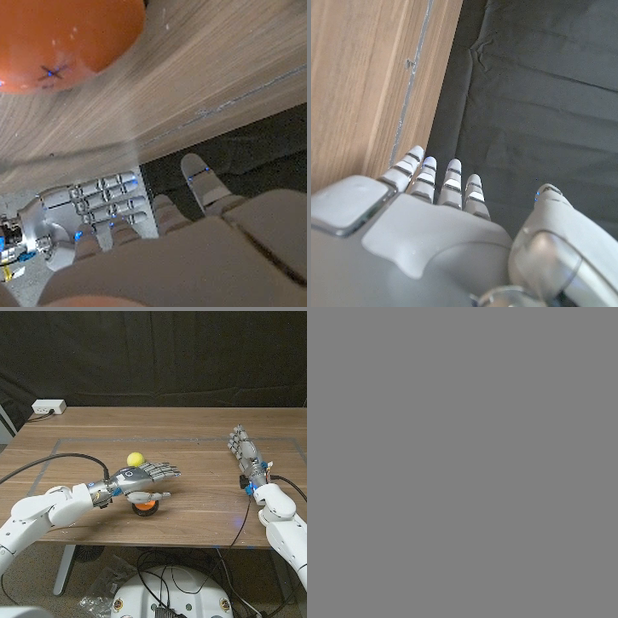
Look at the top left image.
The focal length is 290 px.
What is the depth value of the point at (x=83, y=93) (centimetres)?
Approximately 25.3 centimetres.
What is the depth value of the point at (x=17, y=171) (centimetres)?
Approximately 53.9 centimetres.
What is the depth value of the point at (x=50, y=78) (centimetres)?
Approximately 10.7 centimetres.
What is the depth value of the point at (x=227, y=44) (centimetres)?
Approximately 25.0 centimetres.
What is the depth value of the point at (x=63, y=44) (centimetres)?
Approximately 9.5 centimetres.
